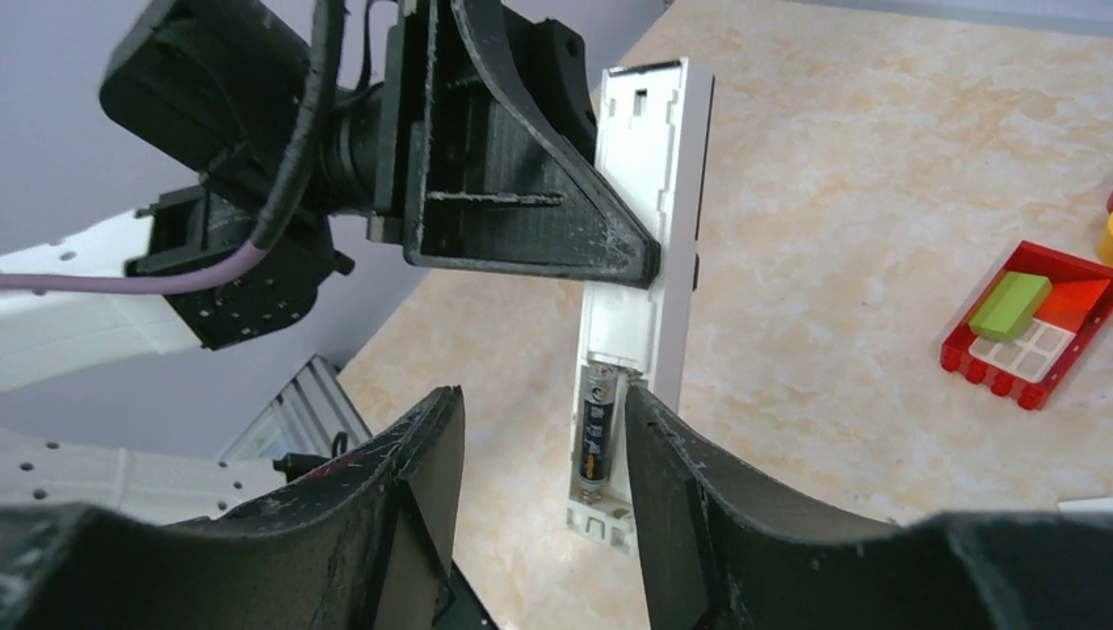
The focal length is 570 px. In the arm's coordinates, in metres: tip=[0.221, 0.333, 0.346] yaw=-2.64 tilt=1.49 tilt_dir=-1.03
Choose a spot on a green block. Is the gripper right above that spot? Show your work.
Green block: at (1009, 306)
Where the gripper would land: (598, 447)
Offset right in the picture ≈ 0.203 m
Offset up in the picture ≈ 0.159 m
Picture right, in the arm's axes = (cos(yaw), sin(yaw)) = (cos(-2.64), sin(-2.64)) = (-0.877, -0.481)
Picture up, in the arm's axes = (-sin(yaw), cos(yaw)) = (0.481, -0.877)
Move = offset right × picture right + offset up × picture up = 0.203 × (-0.877, -0.481) + 0.159 × (0.481, -0.877) = (-0.102, -0.237) m
New position = tip + move = (0.221, 0.333) + (-0.102, -0.237) = (0.119, 0.096) m
Length of the move = √((-0.102)² + (-0.237)²) = 0.258 m
Lined up (within 0.02 m)? 0.258 ≥ 0.02, so no
